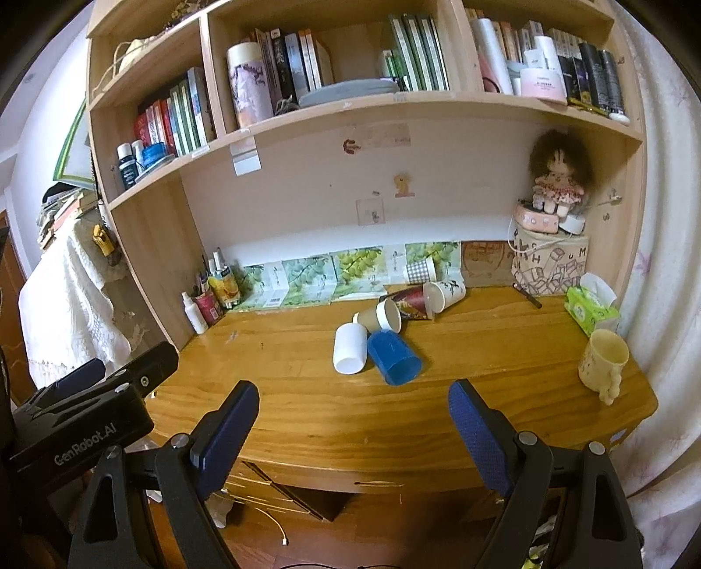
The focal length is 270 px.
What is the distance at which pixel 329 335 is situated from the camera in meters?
0.617

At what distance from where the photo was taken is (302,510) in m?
0.663

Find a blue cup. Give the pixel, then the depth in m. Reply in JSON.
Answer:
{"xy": [394, 357], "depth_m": 0.448}

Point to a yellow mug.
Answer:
(602, 360)

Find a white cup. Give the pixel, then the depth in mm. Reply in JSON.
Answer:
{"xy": [350, 349], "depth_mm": 492}

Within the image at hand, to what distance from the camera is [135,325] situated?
0.564 m

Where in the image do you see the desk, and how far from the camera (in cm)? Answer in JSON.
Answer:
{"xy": [306, 407], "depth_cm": 45.7}

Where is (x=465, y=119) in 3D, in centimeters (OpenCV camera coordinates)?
(27.0, -46.1, 49.9)

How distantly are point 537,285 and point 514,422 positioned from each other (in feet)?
1.290

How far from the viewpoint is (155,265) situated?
58.3 centimetres

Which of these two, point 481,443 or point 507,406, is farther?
point 507,406

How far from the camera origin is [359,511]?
2.757 ft

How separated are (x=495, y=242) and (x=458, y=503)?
0.937 meters

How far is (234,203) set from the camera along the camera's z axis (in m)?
0.698

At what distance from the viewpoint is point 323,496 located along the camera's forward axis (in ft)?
2.495

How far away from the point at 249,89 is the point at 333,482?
2.221 ft

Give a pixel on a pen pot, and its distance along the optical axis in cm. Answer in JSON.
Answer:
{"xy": [210, 304], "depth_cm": 73.5}

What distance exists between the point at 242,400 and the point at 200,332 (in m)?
0.750

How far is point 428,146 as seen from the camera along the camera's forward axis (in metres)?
0.560

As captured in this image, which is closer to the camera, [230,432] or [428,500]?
[230,432]

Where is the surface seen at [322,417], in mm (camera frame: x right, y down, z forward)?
(-54, 185, 436)

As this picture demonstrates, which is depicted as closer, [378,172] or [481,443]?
[481,443]
